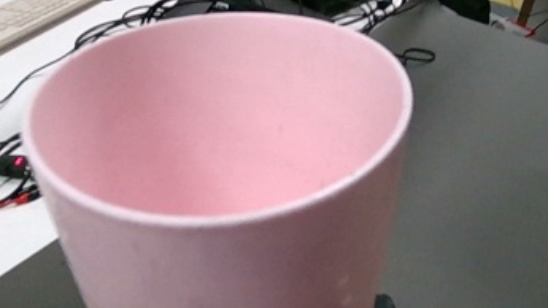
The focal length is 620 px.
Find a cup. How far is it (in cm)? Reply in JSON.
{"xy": [216, 153], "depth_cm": 15.4}
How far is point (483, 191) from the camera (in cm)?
82.5
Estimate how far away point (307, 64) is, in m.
0.14
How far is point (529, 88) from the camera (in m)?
1.09
